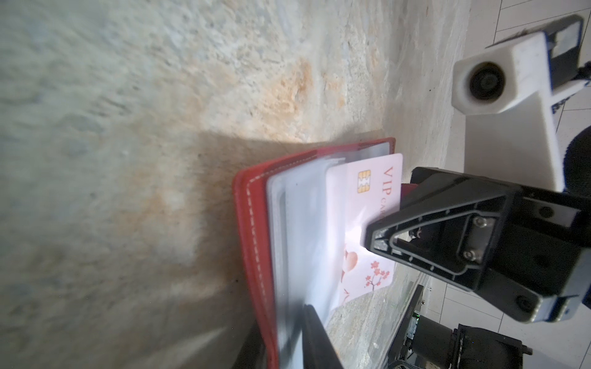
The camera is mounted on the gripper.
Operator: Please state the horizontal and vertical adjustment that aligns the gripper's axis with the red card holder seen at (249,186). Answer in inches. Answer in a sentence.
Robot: The end effector points straight at the red card holder after shifting 0.4 inches left and 2.4 inches up.
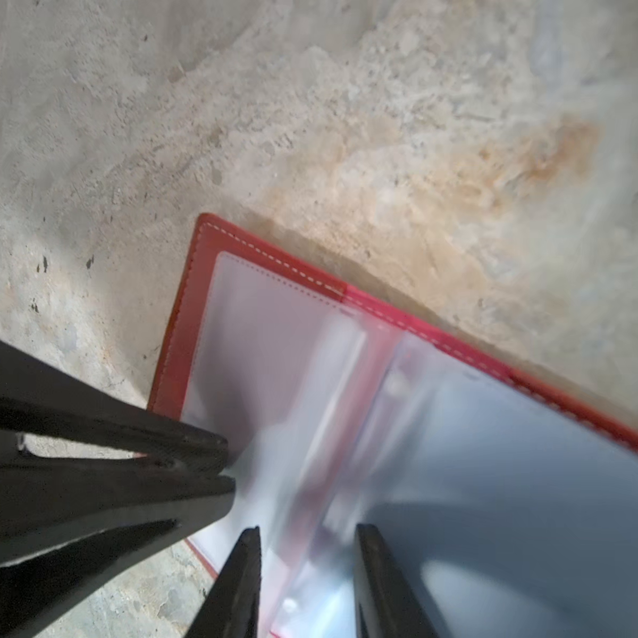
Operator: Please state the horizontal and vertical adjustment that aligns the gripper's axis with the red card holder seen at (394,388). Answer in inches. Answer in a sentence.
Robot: The end effector points straight at the red card holder after shifting 0.9 inches right and 1.4 inches up.
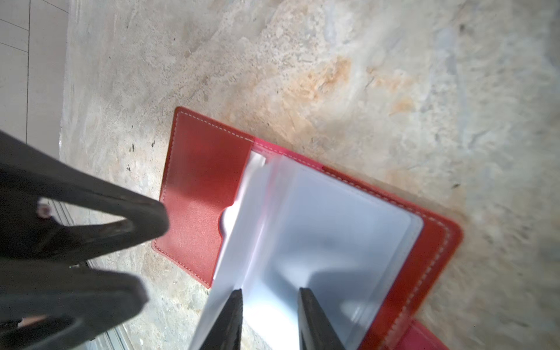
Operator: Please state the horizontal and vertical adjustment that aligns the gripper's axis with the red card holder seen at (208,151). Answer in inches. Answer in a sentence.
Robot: The end effector points straight at the red card holder after shifting 1.7 inches left and 1.8 inches up.
